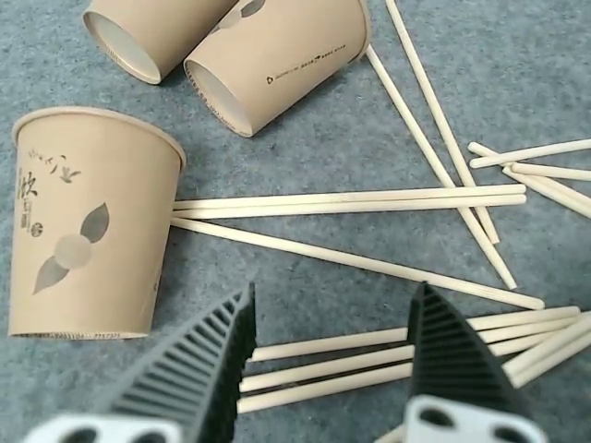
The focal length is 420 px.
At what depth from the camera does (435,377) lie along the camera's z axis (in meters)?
0.089

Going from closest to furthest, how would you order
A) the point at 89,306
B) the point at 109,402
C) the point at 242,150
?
the point at 109,402
the point at 89,306
the point at 242,150

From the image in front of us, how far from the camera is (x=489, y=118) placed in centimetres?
22.2

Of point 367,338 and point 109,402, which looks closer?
point 109,402

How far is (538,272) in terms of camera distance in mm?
198

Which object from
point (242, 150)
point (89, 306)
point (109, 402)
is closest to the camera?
point (109, 402)

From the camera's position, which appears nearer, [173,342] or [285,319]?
[173,342]

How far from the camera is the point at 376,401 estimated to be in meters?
0.175

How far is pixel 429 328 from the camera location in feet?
0.346

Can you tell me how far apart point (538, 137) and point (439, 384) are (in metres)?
0.184

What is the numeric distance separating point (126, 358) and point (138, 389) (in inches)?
3.81

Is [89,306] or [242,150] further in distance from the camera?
[242,150]

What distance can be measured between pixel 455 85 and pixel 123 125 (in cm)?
17.2

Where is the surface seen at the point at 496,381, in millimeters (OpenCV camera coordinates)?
(44, 34, 87)

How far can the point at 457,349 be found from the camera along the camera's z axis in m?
0.097

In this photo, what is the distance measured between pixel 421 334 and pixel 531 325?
0.108 m

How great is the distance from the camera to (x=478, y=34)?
0.240m

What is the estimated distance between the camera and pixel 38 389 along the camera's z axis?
0.166 m

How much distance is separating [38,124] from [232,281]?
95 millimetres

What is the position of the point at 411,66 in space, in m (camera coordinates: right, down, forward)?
(0.068, -0.081, 0.228)

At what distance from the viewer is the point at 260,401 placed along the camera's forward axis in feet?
0.546

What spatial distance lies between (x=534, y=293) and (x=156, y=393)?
0.178 metres

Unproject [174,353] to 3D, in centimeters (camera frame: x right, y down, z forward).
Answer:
(-2.5, 3.1, 9.4)
